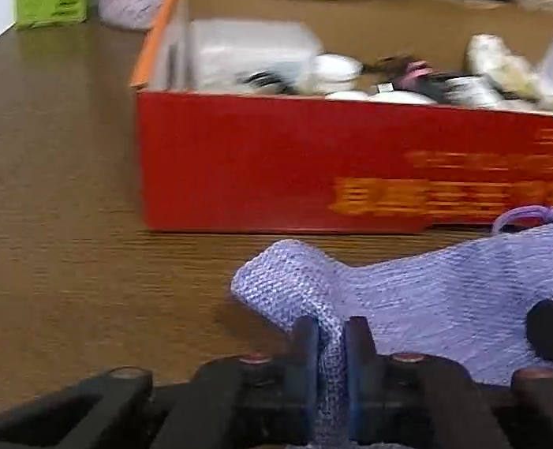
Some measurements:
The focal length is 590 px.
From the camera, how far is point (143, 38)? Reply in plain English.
48.4 cm from the camera.
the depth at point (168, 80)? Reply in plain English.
It's 29.1 cm away.
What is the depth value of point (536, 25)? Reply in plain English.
Depth: 43.3 cm.
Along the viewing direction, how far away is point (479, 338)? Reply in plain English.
Close to 18.1 cm.
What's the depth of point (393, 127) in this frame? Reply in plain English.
Depth: 23.4 cm.
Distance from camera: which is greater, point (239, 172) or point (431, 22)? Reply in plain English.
Point (431, 22) is more distant.
